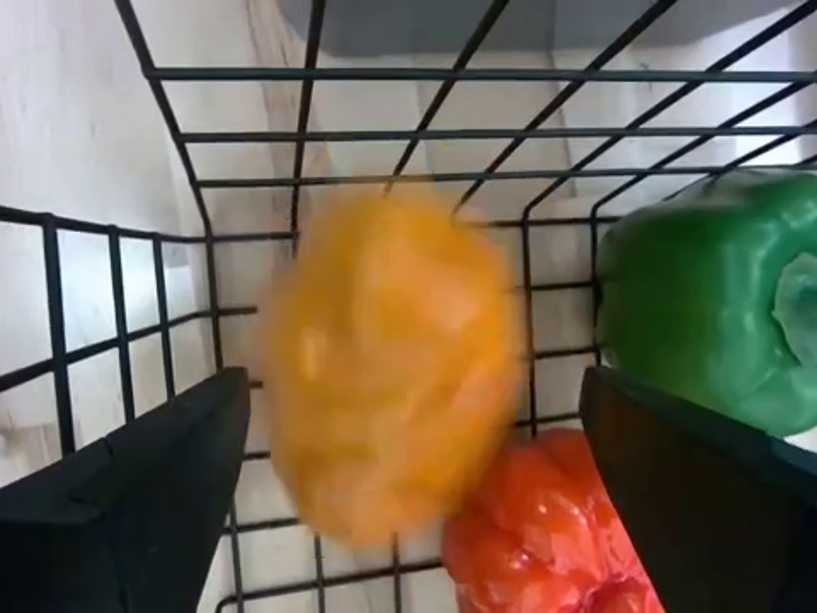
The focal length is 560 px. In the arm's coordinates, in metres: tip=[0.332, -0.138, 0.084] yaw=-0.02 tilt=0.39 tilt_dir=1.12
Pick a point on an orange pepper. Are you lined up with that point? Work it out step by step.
Orange pepper: at (540, 555)
Spot straight below the gripper: (416, 388)
Offset right in the image ≈ 0.041 m
Offset up in the image ≈ -0.051 m
Image right, in the arm's axes = (cos(yaw), sin(yaw)) = (cos(-0.02), sin(-0.02)) = (1.000, -0.020)
Image up, in the arm's axes = (-sin(yaw), cos(yaw)) = (0.020, 1.000)
Move = offset right × image right + offset up × image up = 0.041 × (1.000, -0.020) + (-0.051) × (0.020, 1.000) = (0.040, -0.052) m
Goal = tip + move = (0.332, -0.138) + (0.040, -0.052) = (0.372, -0.190) m
Length of the move = √(0.040² + (-0.052)²) = 0.066 m
Lined up (within 0.02 m)? 0.066 ≥ 0.02, so no
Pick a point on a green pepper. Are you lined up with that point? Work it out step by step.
Green pepper: at (756, 300)
Spot straight below the gripper: (416, 388)
Offset right in the image ≈ 0.092 m
Offset up in the image ≈ 0.019 m
Image right, in the arm's axes = (cos(yaw), sin(yaw)) = (cos(-0.02), sin(-0.02)) = (1.000, -0.020)
Image up, in the arm's axes = (-sin(yaw), cos(yaw)) = (0.020, 1.000)
Move = offset right × image right + offset up × image up = 0.092 × (1.000, -0.020) + 0.019 × (0.020, 1.000) = (0.092, 0.017) m
Goal = tip + move = (0.332, -0.138) + (0.092, 0.017) = (0.424, -0.121) m
Length of the move = √(0.092² + 0.017²) = 0.094 m
Lined up (within 0.02 m)? 0.094 ≥ 0.02, so no
